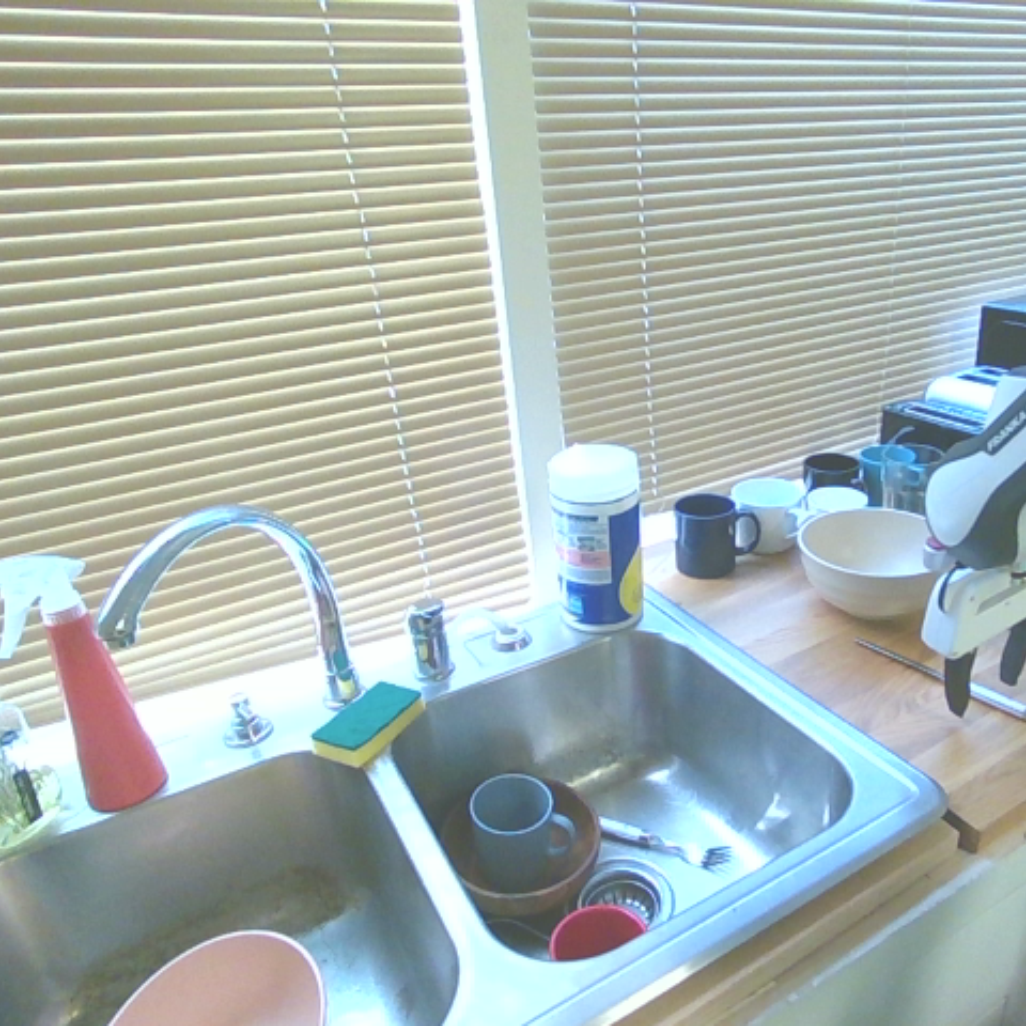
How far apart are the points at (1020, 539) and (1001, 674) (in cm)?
32.8
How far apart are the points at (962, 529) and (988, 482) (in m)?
0.044
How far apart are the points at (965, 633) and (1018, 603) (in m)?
0.079
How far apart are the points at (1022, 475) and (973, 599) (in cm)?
20.8
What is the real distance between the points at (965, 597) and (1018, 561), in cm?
10.7
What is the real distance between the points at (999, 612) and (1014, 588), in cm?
2.8
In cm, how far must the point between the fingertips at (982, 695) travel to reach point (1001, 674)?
4.1
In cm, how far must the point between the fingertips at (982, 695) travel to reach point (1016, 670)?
4.6
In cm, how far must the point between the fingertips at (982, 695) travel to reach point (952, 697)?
5.4
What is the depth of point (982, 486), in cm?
61.4
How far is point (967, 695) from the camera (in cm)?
82.7
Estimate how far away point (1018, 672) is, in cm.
87.5
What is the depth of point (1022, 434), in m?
0.573
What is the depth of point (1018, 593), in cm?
79.6
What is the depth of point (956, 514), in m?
0.636
